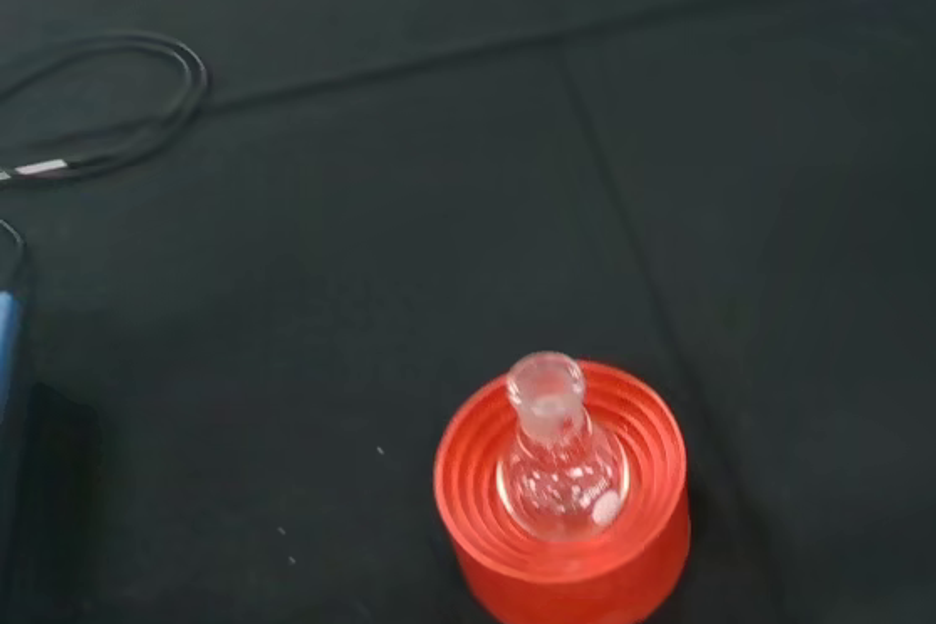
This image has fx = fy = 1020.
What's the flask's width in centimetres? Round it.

4 cm

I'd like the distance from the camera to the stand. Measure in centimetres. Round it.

36 cm

